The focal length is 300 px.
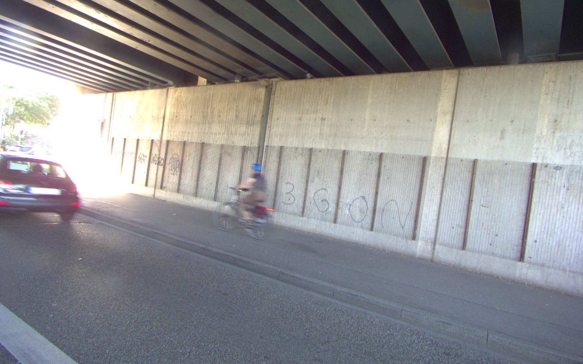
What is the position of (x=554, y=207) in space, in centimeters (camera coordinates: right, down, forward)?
(526, 34, 604)

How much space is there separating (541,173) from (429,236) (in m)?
2.54

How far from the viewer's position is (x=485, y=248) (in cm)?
660

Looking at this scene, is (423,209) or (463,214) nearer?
(463,214)

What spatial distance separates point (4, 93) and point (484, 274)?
73.6 meters

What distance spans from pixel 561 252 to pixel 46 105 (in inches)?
3084

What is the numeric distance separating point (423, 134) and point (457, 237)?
2500 mm

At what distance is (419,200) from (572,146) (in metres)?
3.01

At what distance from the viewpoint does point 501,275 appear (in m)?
6.44

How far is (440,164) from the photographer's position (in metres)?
7.18

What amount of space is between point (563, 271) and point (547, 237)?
0.66 meters

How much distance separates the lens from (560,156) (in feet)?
19.8

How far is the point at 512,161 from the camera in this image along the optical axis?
6418mm

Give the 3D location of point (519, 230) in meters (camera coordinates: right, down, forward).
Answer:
(4.78, 0.82, 6.33)

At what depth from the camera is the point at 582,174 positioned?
5.85m

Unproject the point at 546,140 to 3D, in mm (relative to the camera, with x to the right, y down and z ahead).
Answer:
(5218, -976, 6170)

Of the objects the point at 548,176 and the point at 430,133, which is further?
the point at 430,133

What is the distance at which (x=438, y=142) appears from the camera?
23.7 feet

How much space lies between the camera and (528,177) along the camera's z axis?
6271mm

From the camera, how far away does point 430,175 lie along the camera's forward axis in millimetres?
7267

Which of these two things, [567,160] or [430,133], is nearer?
[567,160]
